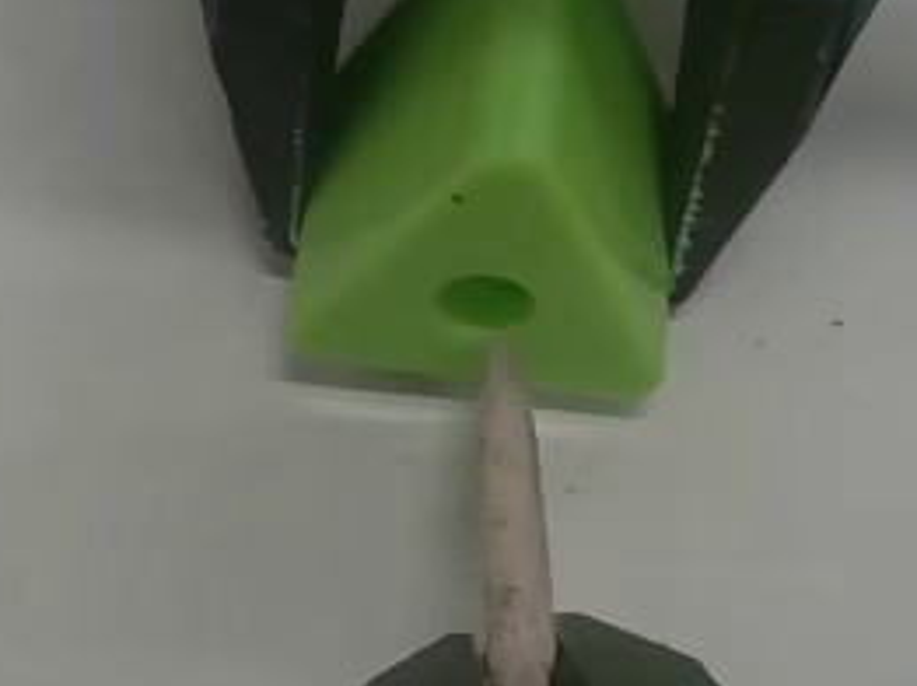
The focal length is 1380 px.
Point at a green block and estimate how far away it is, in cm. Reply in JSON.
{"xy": [484, 201], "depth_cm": 9.5}
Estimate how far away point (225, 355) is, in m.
0.116
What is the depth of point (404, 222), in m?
0.099
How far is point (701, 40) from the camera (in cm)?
10.5
